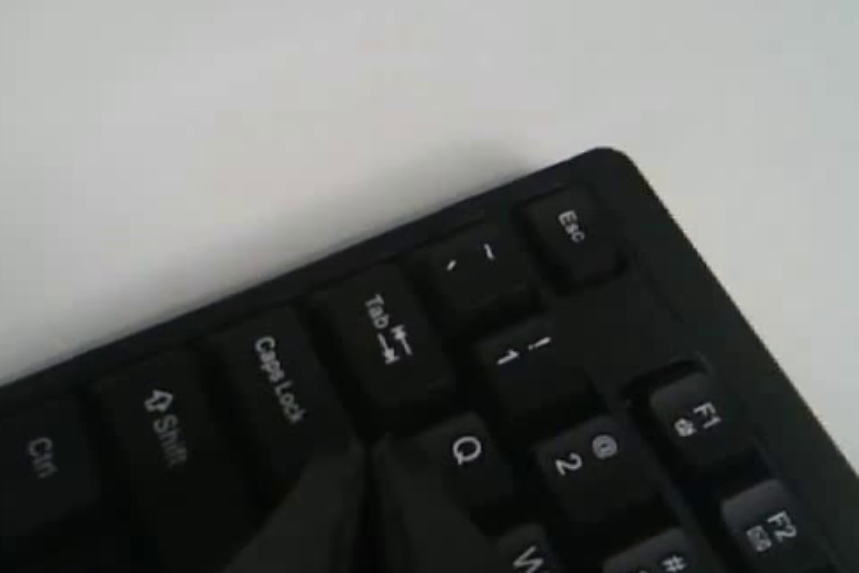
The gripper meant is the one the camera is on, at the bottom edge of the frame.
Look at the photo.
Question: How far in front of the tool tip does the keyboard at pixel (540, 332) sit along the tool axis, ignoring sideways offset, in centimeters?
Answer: 3.1

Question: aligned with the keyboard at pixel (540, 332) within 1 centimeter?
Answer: no

